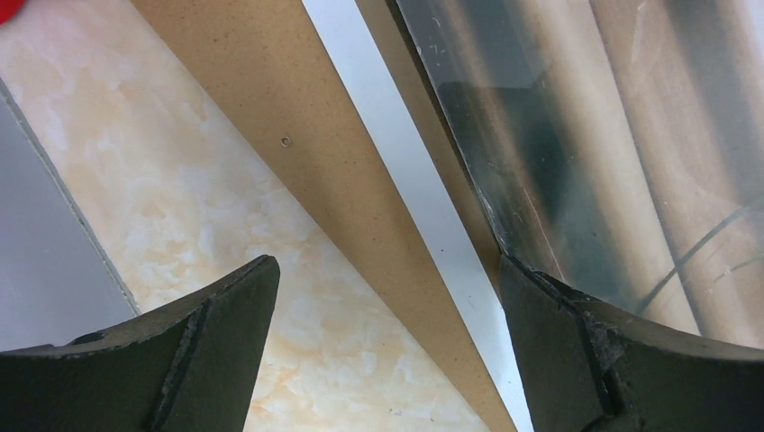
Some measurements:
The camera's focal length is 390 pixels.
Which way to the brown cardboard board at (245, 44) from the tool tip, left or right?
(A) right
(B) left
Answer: B
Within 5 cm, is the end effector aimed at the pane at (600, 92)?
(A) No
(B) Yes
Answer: A
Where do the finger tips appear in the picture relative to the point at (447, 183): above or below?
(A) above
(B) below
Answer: B
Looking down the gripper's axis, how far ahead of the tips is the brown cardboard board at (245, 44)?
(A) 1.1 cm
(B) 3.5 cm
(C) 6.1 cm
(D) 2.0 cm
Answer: C
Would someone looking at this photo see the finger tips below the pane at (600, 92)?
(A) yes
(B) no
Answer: A
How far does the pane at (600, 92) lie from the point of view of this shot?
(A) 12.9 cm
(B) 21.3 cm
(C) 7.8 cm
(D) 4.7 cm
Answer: A
